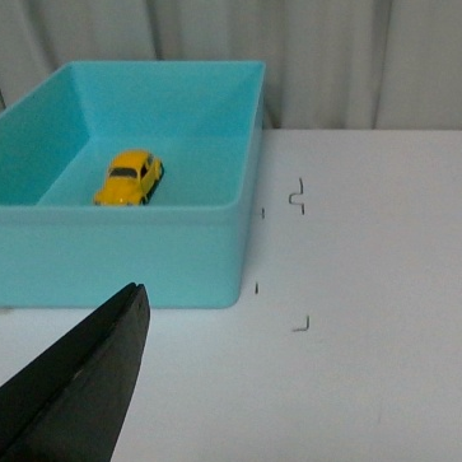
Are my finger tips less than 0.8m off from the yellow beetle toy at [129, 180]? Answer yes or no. Yes
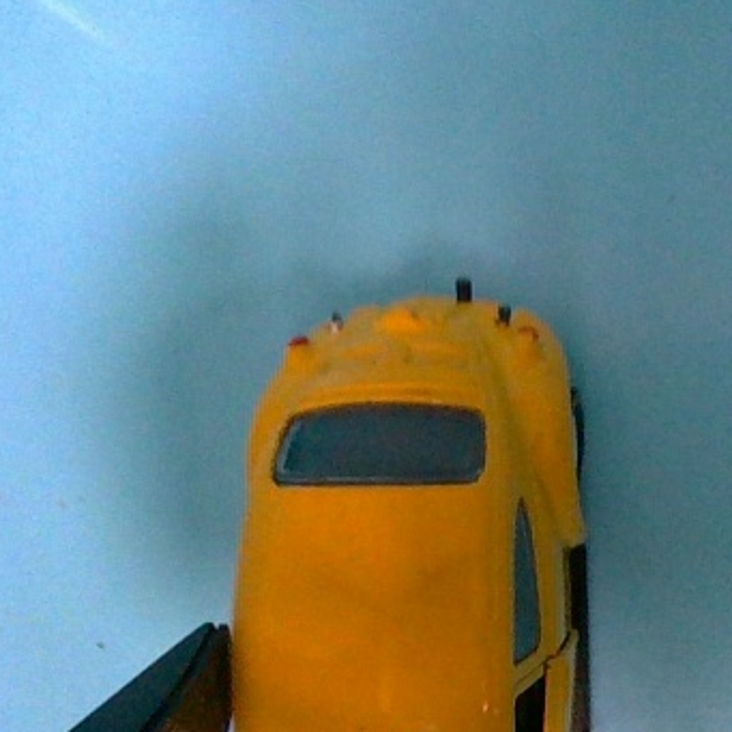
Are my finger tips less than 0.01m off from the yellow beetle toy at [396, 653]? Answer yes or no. No
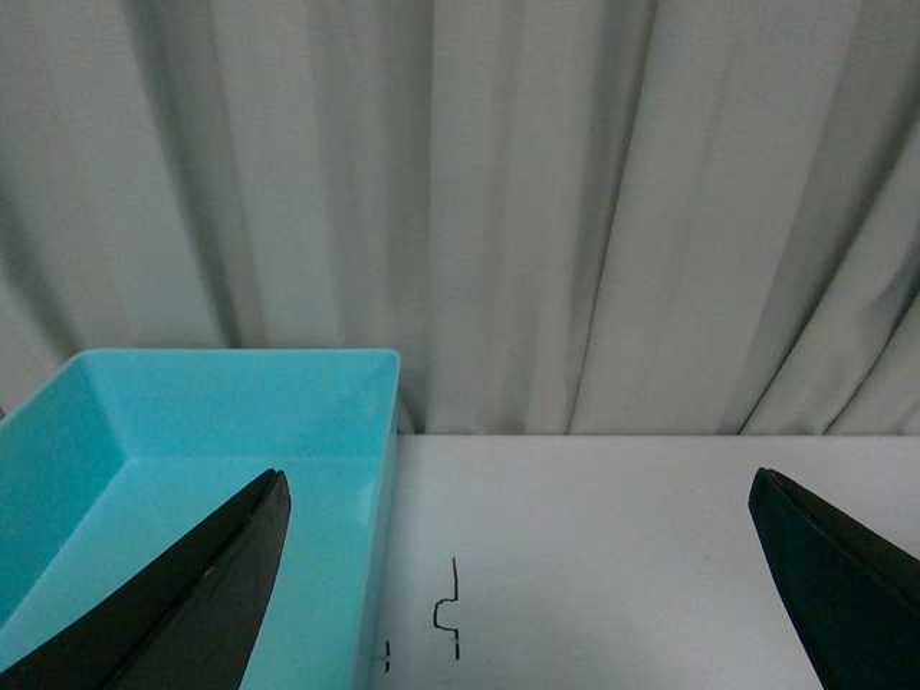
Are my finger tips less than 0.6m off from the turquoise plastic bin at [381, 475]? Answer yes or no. Yes
